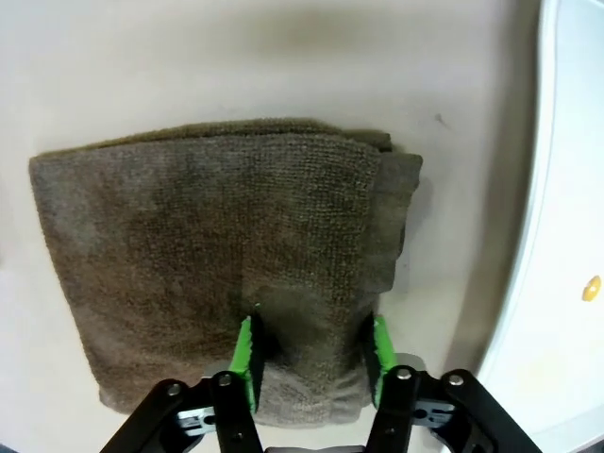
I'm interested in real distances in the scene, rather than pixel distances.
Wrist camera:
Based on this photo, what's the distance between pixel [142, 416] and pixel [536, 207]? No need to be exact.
144 mm.

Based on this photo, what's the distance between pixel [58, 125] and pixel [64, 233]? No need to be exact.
49 mm.

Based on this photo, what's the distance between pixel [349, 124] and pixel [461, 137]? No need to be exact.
44 mm.

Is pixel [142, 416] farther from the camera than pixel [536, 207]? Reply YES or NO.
NO.

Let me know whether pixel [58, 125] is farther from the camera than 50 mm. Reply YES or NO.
YES.

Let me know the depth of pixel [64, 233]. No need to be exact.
134 mm.

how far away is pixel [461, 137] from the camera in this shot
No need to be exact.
121 mm.

